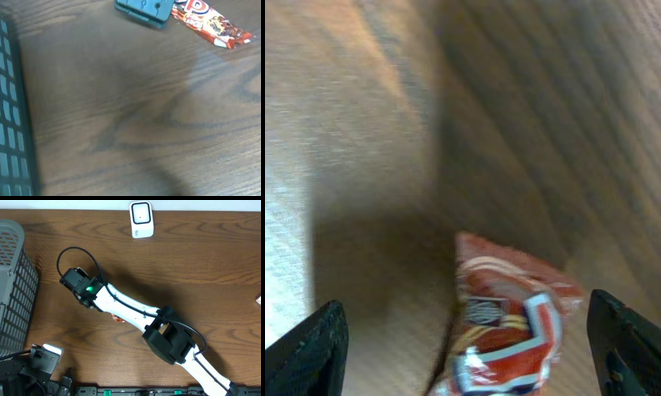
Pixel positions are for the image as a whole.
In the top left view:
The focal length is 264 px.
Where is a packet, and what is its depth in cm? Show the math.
Pixel: (211, 26)
Opposite edges: (201, 36), (217, 12)
Span in the image = √((217 - 201)² + (36 - 12)²) = 29 px
Actual span ≈ 4.3 cm
Depth = focal length × actual span / span in the image = 264 × 4.3 / 29 = 39.1 cm
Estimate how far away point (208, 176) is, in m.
0.352
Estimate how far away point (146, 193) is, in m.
0.357
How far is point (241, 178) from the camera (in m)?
0.346
